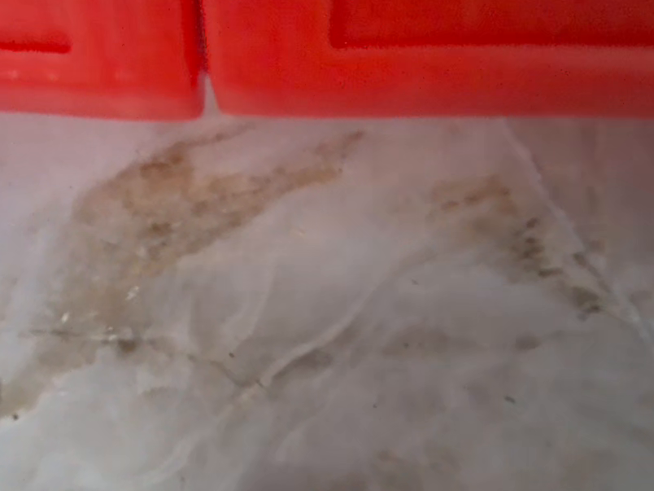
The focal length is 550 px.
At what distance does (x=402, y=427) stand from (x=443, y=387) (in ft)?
0.03

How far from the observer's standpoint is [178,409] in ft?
0.32

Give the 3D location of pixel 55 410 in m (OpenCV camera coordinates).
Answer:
(-0.051, 0.029, 0.096)

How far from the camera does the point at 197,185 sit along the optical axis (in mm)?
104

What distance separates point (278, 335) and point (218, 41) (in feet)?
0.16

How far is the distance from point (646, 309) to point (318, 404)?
0.198ft

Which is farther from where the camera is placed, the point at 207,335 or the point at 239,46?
the point at 207,335

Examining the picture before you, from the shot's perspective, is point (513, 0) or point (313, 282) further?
point (313, 282)

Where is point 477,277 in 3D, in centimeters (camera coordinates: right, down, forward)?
(2.7, 0.6, 10.2)

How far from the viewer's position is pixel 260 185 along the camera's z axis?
104mm

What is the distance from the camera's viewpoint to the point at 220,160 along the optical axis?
0.345 ft

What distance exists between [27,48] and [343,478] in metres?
0.08

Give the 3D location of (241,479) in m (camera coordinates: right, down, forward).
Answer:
(-0.016, 0.040, 0.094)

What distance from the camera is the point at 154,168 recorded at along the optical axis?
0.10 m

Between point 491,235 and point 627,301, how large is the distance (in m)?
0.03

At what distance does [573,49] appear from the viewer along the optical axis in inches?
2.86

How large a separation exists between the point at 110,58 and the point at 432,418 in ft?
0.24

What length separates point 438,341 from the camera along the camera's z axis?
0.10 metres

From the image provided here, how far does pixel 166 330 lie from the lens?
0.10m

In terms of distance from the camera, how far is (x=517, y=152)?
4.19 inches

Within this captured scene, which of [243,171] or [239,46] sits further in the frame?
[243,171]
